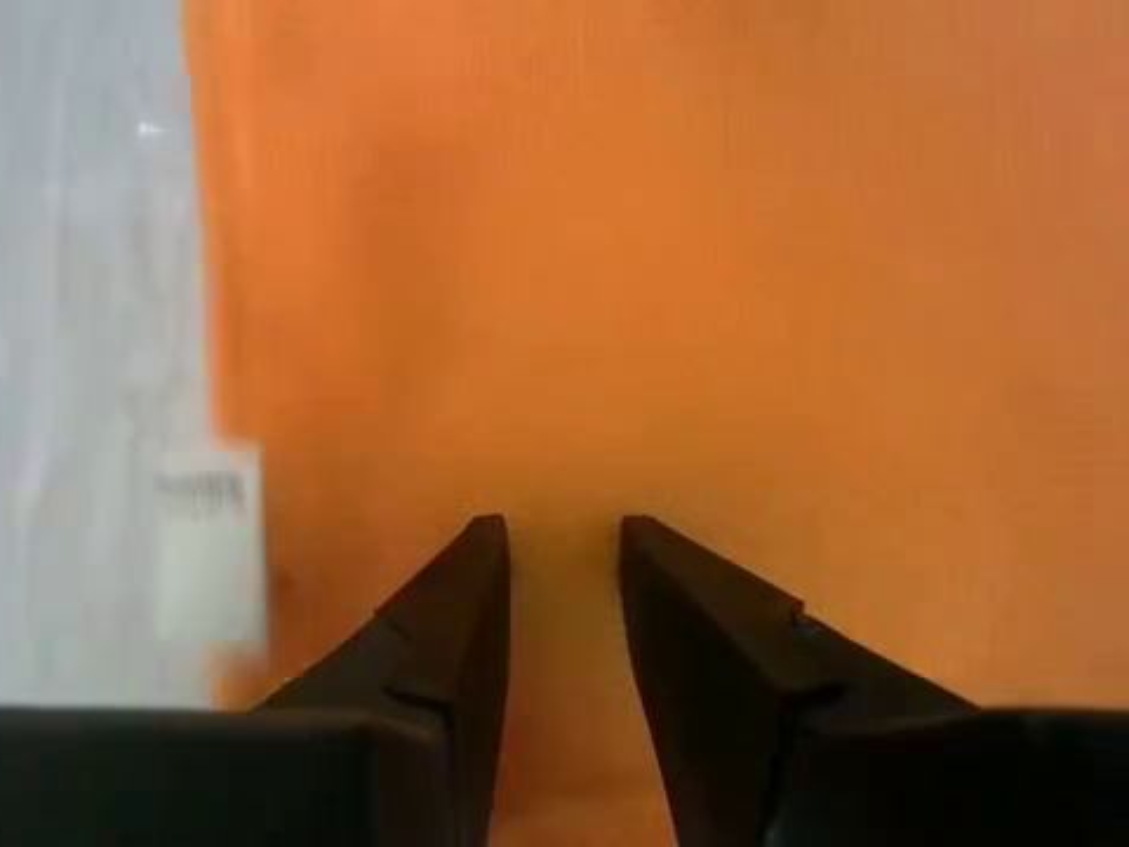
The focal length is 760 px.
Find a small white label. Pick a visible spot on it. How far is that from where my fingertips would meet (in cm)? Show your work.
Where the fingertips would meet: pixel (568, 564), depth ≈ 11.0 cm
Small white label: pixel (212, 549), depth ≈ 12.0 cm
Ahead = object depth − fingertip depth = 12.0 − 11.0 = 1.0 cm
Right of the fingertips ≈ -5.5 cm
Down from the fingertips ≈ 0.0 cm
Total distance = √(ahead² + right² + down²) = √(1.0² + (-5.5)² + 0.0²) = 5.6 cm
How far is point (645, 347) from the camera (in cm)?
11.9
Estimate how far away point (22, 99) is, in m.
0.13
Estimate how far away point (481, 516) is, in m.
0.10
